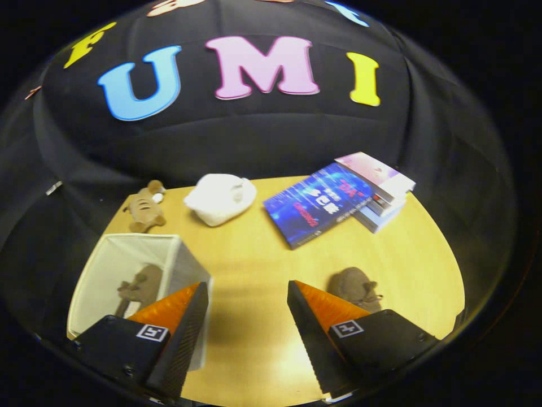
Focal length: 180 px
1. The desk at 249,265 — depth, in cm?
38.8cm
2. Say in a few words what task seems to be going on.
Putting brown fuzzy items into a bin
3. Ranking the spot at 358,117 and the storage box at 131,265 by distance from the camera, which comes out farther?
The spot at 358,117
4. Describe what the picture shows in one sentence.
A two-fingered gripper with orange and black jaws reaches over a light wooden table holding a pale bin, brown plush-like items, a white object and some boxes or books, with colorful letters on a black cloth behind.
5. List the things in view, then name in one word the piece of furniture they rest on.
Table
